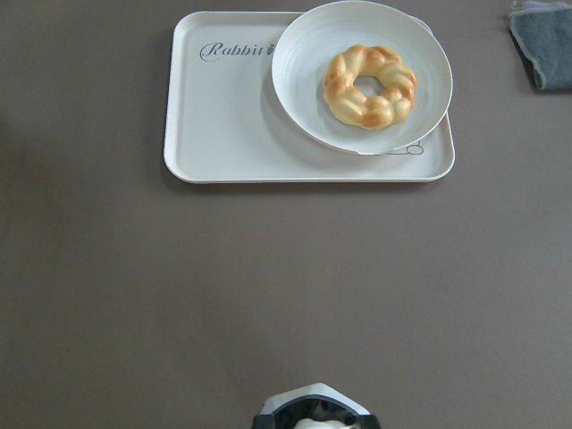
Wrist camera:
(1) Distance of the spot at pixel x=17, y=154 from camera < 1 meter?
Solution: Yep.
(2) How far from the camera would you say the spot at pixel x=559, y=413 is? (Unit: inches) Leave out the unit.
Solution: 14.6
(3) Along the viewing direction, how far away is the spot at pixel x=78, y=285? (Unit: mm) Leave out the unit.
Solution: 389
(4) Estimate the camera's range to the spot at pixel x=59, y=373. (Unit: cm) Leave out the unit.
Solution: 36.3
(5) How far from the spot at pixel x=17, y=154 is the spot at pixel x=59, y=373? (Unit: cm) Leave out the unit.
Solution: 22.8
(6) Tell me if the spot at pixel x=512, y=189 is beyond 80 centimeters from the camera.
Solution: Nope.
